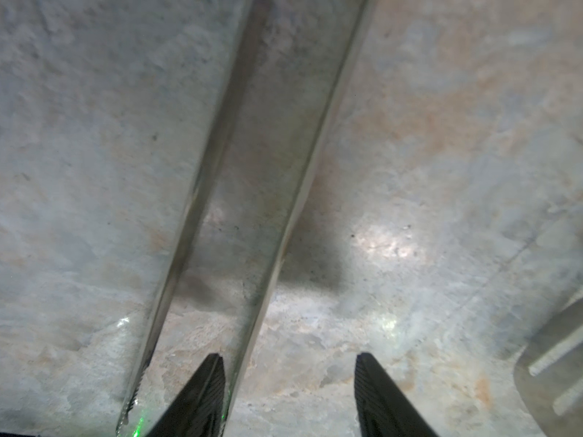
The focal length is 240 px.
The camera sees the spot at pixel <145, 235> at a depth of 9.6 cm.
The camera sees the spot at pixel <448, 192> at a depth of 8.6 cm.
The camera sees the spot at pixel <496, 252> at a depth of 9.5 cm.
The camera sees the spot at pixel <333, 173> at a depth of 8.4 cm.
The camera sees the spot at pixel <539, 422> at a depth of 10.1 cm.
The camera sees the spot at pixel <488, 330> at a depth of 11.2 cm.
